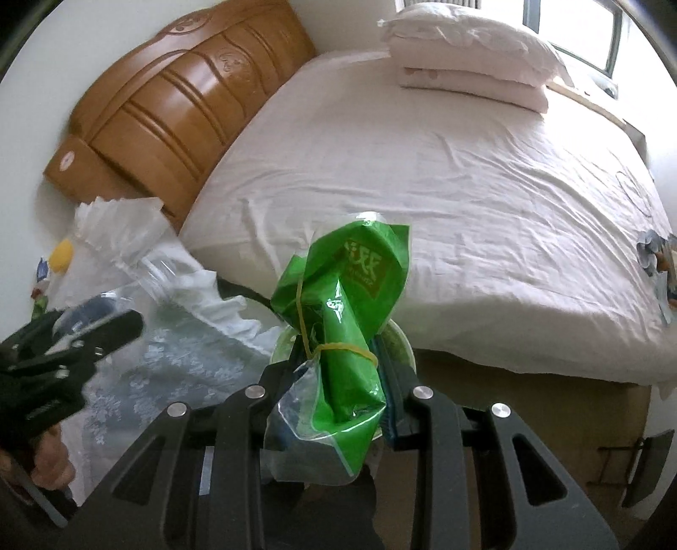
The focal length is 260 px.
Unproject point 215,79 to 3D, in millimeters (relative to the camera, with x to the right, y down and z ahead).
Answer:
(-452, -738, 673)

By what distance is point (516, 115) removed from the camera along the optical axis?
0.66m

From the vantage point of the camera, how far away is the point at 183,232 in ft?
2.37

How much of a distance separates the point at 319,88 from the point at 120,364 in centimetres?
116.7

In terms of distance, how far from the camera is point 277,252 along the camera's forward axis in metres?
0.60

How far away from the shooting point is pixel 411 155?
0.65m

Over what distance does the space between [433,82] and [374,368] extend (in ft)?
3.54

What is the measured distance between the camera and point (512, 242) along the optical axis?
0.49 meters

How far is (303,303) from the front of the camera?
3.93 inches

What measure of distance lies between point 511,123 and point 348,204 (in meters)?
0.69

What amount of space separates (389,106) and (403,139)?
215mm

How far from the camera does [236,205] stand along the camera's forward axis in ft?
2.27

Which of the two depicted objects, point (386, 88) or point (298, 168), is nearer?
point (298, 168)

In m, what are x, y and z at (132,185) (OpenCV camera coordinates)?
(-0.607, -0.277, 0.559)

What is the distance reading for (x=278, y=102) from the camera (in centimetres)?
92.0

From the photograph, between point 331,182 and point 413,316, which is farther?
point 331,182

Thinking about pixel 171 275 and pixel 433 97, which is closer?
pixel 171 275

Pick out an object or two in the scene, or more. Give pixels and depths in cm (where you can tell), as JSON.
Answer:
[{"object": "lace-covered table", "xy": [169, 359]}, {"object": "crumpled green plastic bag", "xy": [346, 304], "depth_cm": 9.8}]
